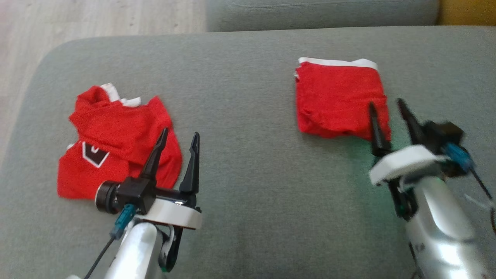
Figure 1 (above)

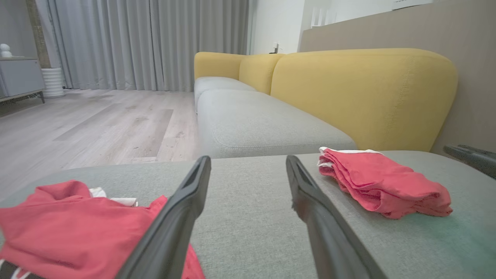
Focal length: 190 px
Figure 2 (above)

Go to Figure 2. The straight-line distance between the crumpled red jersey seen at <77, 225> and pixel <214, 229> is 13 cm.
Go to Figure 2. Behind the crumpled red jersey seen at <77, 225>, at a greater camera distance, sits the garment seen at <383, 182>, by 8 cm.
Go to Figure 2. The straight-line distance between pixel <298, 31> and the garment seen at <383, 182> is 187 cm.
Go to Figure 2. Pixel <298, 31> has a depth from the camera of 172 cm.
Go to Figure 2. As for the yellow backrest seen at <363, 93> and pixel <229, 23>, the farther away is pixel <229, 23>.
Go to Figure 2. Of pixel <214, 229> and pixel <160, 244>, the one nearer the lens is pixel <160, 244>.
